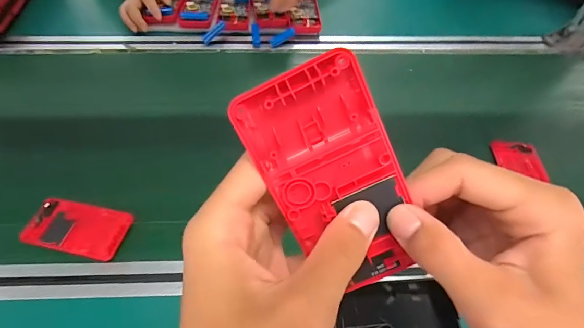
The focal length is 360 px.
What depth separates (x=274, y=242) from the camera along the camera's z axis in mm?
210

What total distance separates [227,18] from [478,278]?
662 mm

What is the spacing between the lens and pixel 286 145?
172mm

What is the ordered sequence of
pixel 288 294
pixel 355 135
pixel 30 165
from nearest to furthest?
1. pixel 288 294
2. pixel 355 135
3. pixel 30 165

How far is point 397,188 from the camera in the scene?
0.585ft

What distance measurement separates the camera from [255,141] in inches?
6.63

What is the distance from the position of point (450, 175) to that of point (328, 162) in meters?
0.061

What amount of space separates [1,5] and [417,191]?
838 millimetres

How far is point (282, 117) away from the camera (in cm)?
17.0

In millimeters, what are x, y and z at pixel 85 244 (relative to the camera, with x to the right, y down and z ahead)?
(-243, 95, 426)

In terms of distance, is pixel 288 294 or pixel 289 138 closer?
pixel 288 294

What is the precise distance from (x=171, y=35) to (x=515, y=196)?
675 millimetres

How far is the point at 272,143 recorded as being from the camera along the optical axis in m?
0.171

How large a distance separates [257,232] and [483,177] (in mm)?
116

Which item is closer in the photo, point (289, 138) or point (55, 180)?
point (289, 138)

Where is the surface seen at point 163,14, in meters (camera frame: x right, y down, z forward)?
(-0.241, -0.282, 0.682)

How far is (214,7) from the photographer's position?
720 millimetres

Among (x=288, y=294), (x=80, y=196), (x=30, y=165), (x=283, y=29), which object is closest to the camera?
(x=288, y=294)

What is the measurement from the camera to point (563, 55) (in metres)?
0.697

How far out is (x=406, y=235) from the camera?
17.5 cm

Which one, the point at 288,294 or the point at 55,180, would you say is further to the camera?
the point at 55,180

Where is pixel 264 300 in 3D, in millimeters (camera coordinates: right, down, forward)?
(-11, 55, 146)

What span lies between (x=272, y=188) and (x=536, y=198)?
12.3cm
